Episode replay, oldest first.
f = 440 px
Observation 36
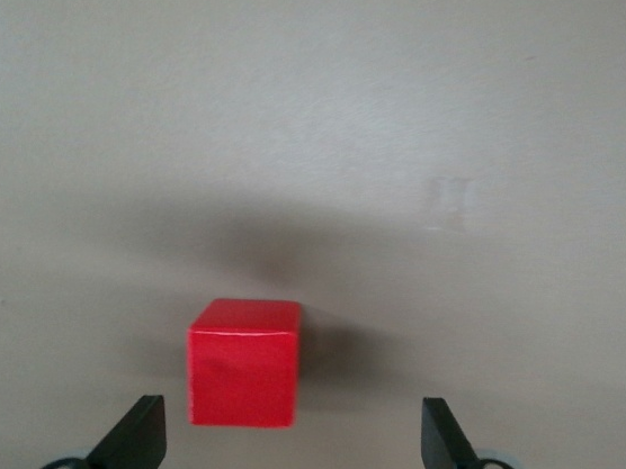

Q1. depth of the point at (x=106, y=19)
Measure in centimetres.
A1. 22.2 centimeters.

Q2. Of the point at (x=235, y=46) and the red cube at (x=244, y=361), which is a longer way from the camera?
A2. The point at (x=235, y=46).

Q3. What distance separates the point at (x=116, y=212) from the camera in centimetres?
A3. 23.4 centimeters.

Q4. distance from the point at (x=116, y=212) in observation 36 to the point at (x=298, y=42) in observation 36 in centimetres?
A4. 13.1 centimeters.

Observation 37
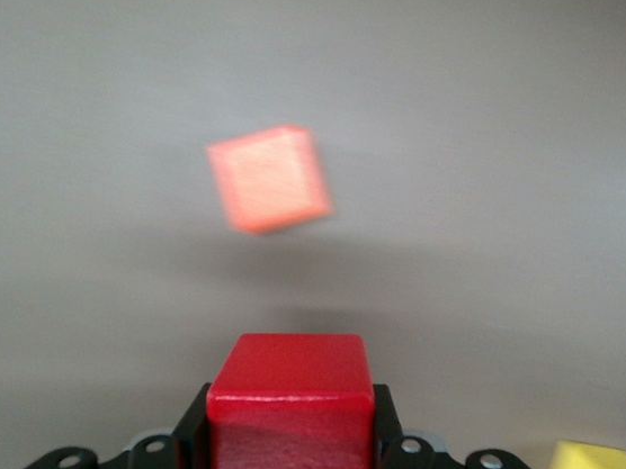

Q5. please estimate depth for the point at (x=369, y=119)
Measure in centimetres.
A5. 28.3 centimeters.

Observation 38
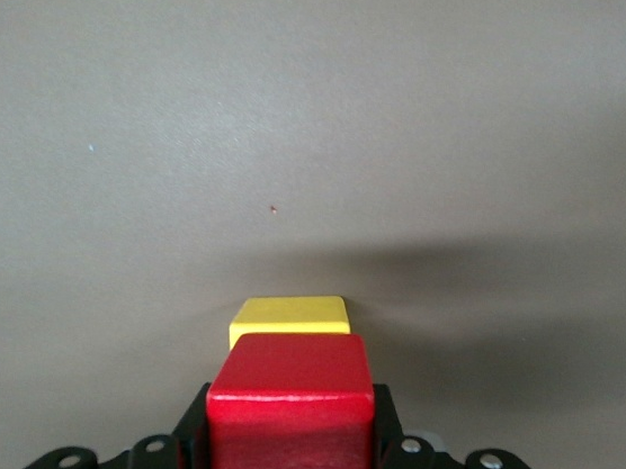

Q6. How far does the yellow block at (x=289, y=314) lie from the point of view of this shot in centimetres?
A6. 19.0 centimeters.

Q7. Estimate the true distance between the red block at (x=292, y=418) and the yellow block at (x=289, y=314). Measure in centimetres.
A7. 6.6 centimeters.

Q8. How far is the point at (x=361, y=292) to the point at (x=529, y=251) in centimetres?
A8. 8.9 centimeters.

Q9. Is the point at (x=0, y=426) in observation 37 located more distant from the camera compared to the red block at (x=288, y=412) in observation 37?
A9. Yes.

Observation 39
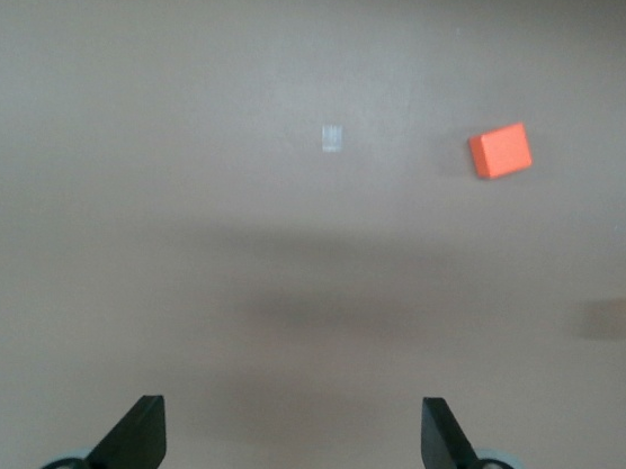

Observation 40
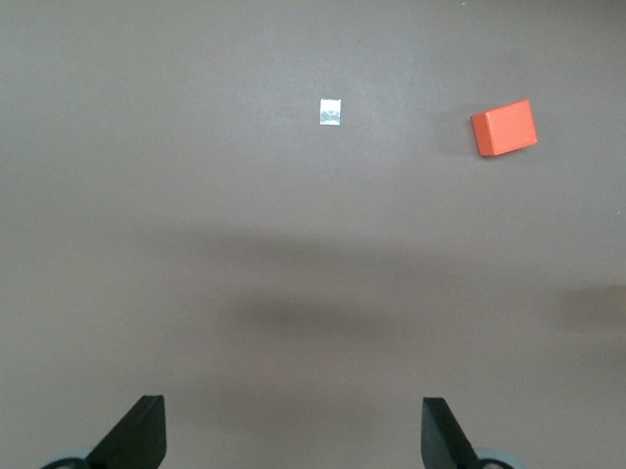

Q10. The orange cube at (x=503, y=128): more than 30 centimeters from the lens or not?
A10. Yes.

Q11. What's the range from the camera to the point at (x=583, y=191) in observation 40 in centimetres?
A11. 52.8 centimeters.

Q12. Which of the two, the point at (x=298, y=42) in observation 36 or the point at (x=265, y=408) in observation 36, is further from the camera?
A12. The point at (x=298, y=42) in observation 36.

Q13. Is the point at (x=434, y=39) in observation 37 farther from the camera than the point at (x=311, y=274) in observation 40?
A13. No.

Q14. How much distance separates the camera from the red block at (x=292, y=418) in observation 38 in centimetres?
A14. 12.8 centimeters.

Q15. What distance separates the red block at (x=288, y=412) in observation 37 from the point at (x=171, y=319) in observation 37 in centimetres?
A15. 18.5 centimeters.

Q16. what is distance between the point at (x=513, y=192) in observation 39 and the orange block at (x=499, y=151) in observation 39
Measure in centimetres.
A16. 8.3 centimeters.

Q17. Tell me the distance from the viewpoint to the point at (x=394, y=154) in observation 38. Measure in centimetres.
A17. 21.8 centimeters.

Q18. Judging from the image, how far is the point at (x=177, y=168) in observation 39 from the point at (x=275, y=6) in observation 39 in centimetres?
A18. 23.1 centimeters.

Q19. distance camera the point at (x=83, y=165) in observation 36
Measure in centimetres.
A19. 23.1 centimeters.

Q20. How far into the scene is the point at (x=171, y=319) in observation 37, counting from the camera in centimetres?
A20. 28.9 centimeters.

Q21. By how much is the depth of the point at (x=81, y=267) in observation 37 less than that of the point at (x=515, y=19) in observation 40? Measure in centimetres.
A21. 21.7 centimeters.

